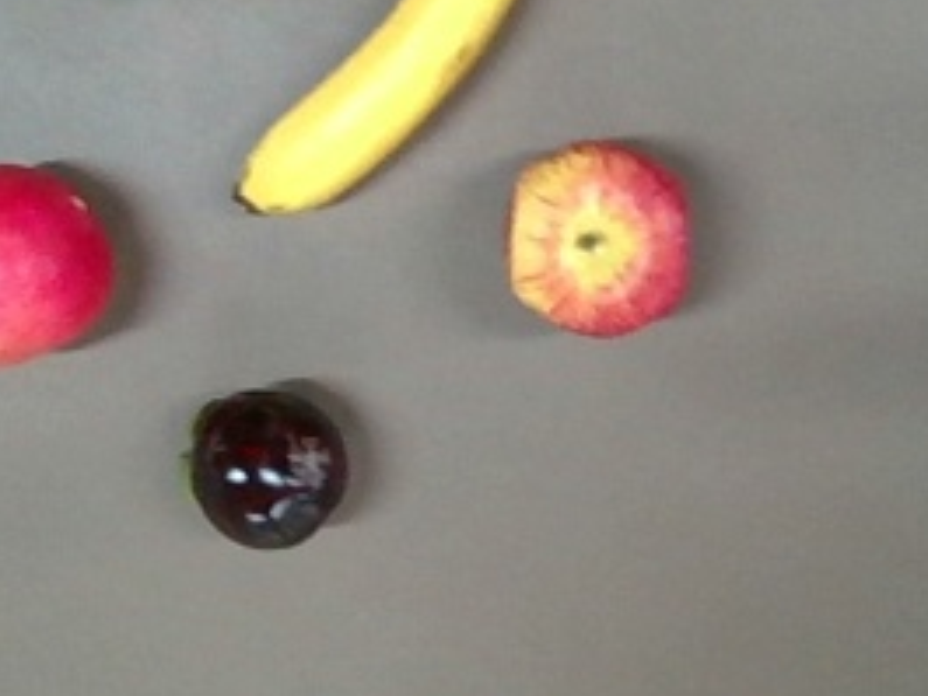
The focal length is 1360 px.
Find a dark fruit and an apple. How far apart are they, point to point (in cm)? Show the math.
Dark fruit: at (267, 463), depth ~ 50.3 cm
Apple: at (604, 211), depth ~ 46.8 cm
Gap in the image plane ~ 15.2 cm
Depth gap = 50.3 - 46.8 = 3.5 cm
Distance = sqrt(gap in the image plane**2 + depth gap**2) = sqrt(15.2**2 + 3.5**2) = 15.6 cm
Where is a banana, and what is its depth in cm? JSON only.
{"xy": [383, 89], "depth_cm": 49.1}
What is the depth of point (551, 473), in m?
0.546
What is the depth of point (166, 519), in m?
0.562
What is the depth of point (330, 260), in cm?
54.1
